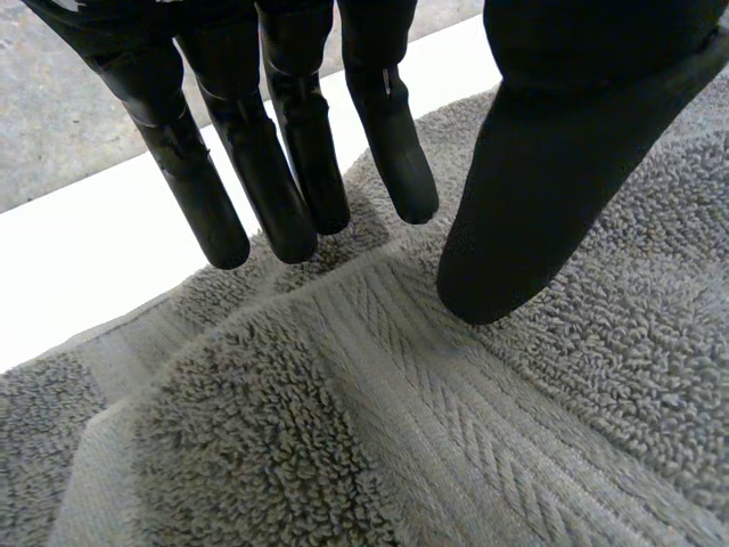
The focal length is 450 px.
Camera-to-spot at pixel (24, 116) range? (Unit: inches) 16 inches
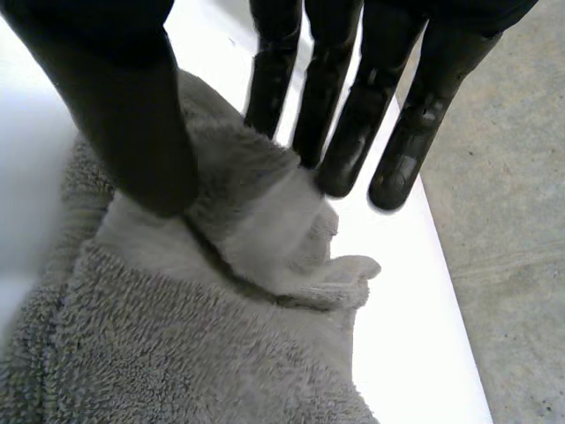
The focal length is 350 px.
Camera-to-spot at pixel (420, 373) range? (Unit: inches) 16 inches
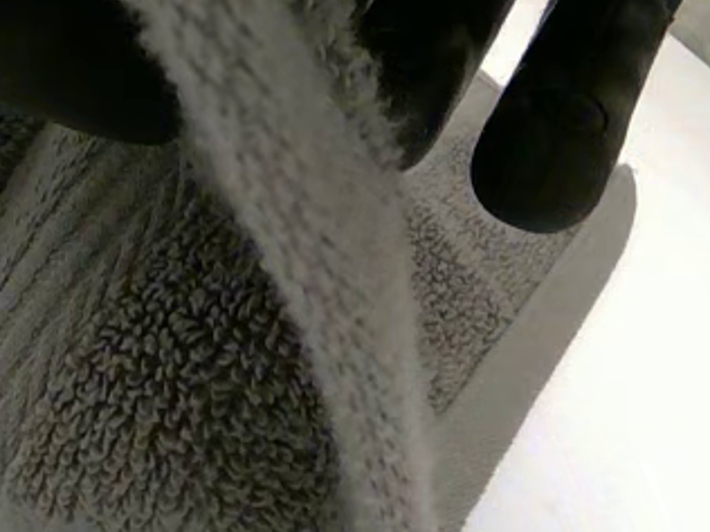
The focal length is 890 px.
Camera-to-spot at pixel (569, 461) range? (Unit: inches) 9 inches
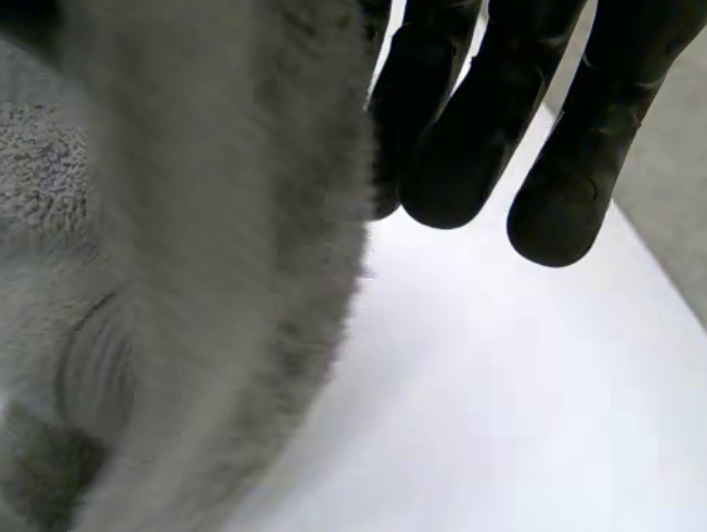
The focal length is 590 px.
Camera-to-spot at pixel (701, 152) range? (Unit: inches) 24 inches
